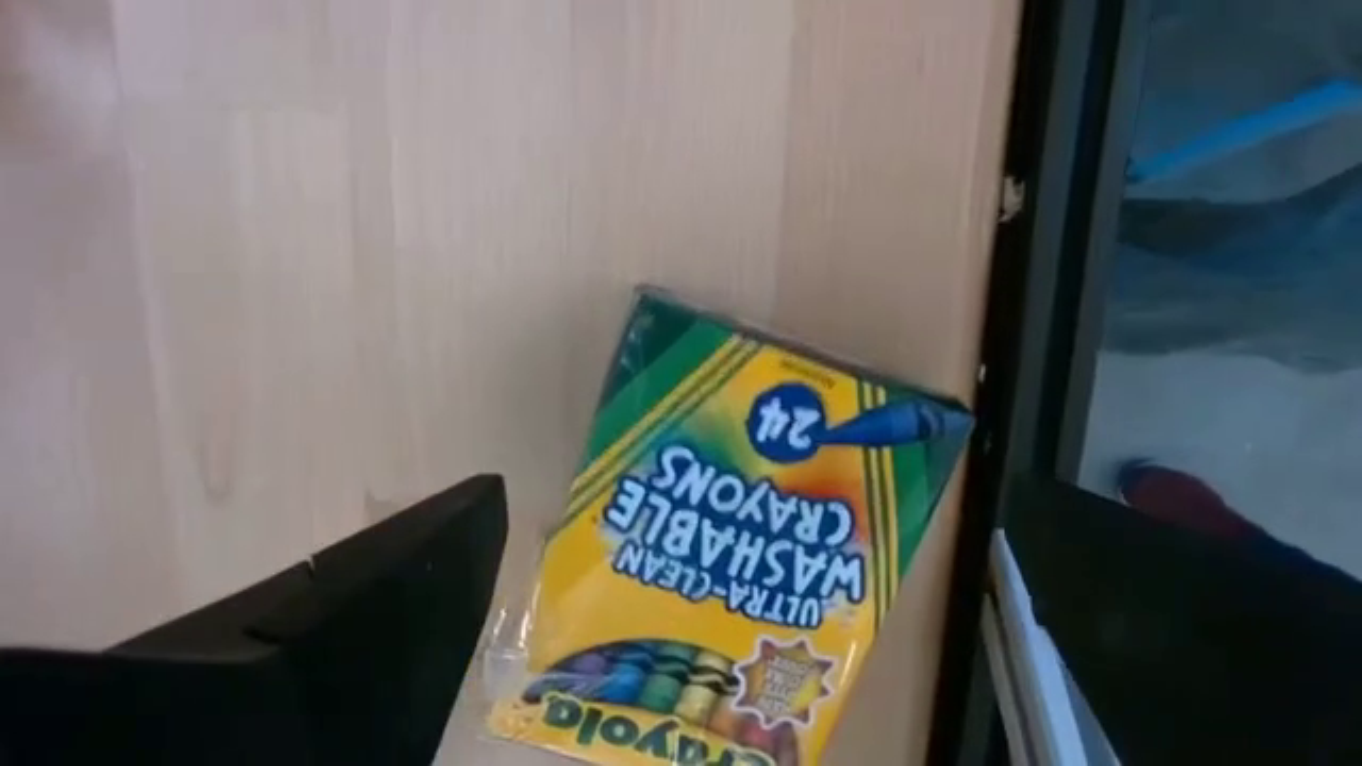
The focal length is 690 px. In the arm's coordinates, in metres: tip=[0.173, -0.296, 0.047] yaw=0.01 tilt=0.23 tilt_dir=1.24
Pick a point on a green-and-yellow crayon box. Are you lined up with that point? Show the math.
Green-and-yellow crayon box: at (733, 564)
Spot straight below the gripper: (730, 471)
Error right in the picture ≈ 0.002 m
Error up in the picture ≈ -0.019 m
Picture right, in the arm's axes = (cos(yaw), sin(yaw)) = (cos(0.01), sin(0.01)) = (1.000, 0.010)
Picture up, in the arm's axes = (-sin(yaw), cos(yaw)) = (-0.010, 1.000)
Move = error right × picture right + error up × picture up = 0.002 × (1.000, 0.010) + (-0.019) × (-0.010, 1.000) = (0.002, -0.019) m
New position = tip + move = (0.173, -0.296) + (0.002, -0.019) = (0.175, -0.315) m
Length of the move = √(0.002² + (-0.019)²) = 0.019 m
Lined up (within 0.02 m)? 0.019 < 0.02, so yes
